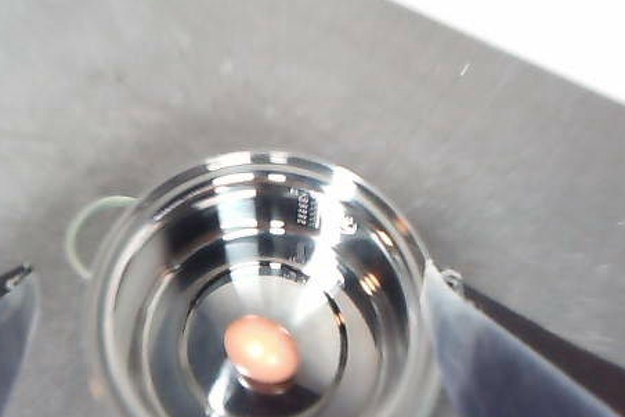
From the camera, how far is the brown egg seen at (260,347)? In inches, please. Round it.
18 inches.
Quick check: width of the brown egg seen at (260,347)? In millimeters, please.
63 millimeters.
